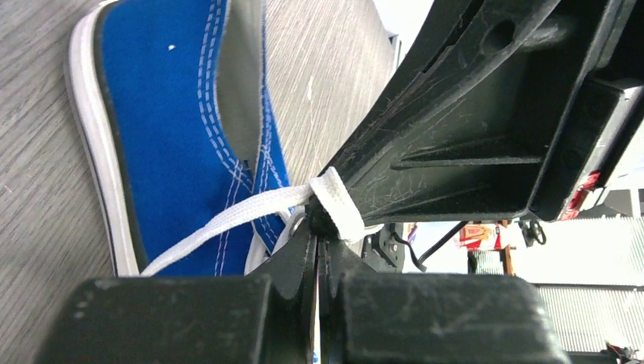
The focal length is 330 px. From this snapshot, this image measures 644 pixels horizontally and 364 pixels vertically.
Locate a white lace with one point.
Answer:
[335,203]

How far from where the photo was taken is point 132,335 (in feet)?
0.098

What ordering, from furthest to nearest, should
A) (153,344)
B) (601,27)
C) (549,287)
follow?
(549,287) > (601,27) > (153,344)

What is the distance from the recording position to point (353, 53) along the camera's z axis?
40.9 centimetres

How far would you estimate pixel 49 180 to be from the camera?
0.127 m

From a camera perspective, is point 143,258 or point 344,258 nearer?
point 344,258

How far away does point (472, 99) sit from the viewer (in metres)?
0.104

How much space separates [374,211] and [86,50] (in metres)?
0.132

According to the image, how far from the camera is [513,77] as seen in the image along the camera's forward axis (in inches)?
4.07

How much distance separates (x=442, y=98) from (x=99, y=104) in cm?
13.0

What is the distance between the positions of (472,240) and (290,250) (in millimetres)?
787

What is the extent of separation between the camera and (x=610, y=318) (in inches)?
118.23

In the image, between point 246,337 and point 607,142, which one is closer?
point 246,337

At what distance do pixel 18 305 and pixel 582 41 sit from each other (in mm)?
197

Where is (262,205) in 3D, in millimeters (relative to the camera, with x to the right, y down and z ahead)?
(-20, 7, 109)

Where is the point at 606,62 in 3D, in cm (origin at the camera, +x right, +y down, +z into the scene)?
(8.1, -3.4, 9.2)

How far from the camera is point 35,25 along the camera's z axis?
0.130 meters

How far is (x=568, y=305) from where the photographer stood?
3070 mm
